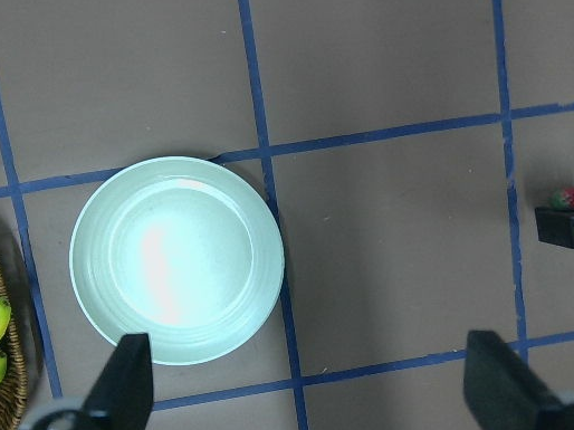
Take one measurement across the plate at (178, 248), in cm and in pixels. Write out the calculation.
True size ~ 19.6 cm
Edge pixels: (80, 216), (274, 303)
Apparent size = sqrt((274 - 80)**2 + (303 - 216)**2) = 213 px
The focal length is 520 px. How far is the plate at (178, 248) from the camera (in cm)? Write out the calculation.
Depth = focal length * true size / apparent size = 520 * 19.6 / 213 = 47.8 cm
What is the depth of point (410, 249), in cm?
52.0
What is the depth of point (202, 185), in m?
0.488
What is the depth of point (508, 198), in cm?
52.0
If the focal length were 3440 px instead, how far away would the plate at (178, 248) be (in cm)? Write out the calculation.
Depth = focal length * true size / apparent size = 3440 * 19.6 / 213 = 316.5 cm
